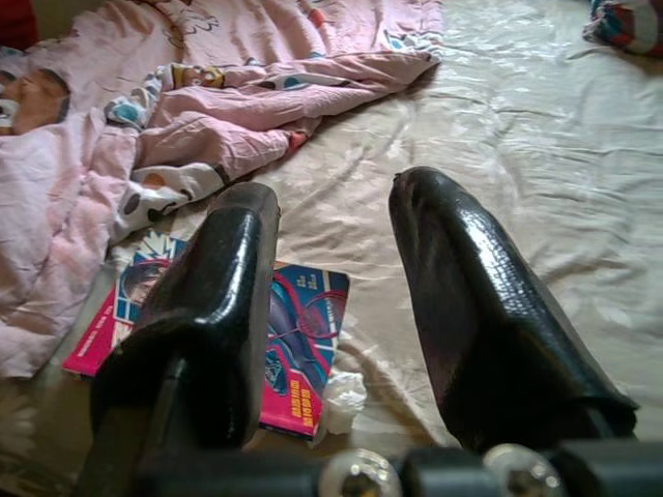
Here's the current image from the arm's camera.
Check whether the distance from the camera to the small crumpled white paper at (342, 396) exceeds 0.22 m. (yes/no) Yes
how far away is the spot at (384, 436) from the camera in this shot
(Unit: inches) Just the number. 12.7
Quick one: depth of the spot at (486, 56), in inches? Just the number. 31.3
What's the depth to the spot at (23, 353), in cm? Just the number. 33.0
